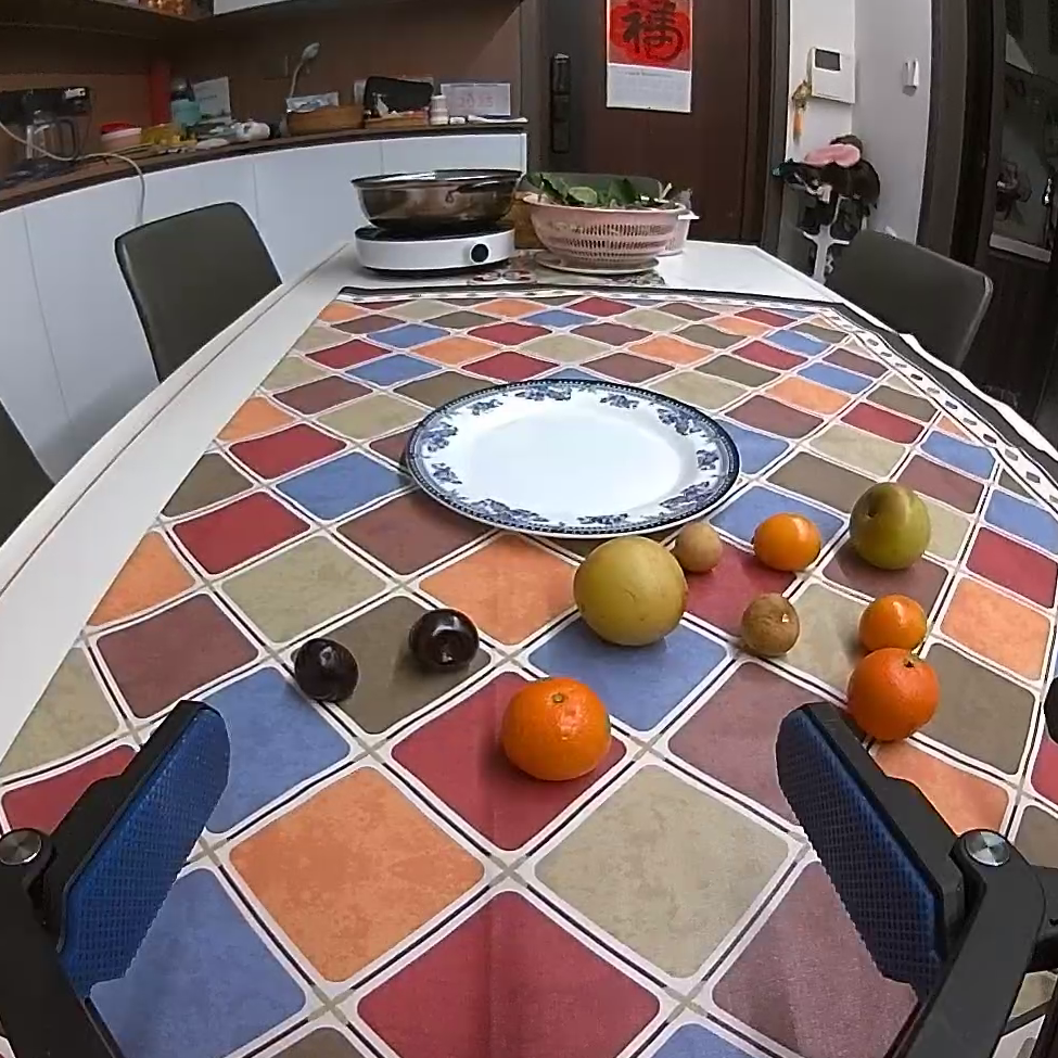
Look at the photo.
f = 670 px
The orange @ (555, 723) has a depth from the camera of 22.6 cm.
From the image, the width of the big yellow fruit @ (627, 586) is estimated at 4.8 cm.
A grasp on the orange @ (555, 723) requires a jaw opening of about 3.8 cm.
Out of the blue-rimmed white plate and the big yellow fruit @ (627, 586), closest to the camera is the big yellow fruit.
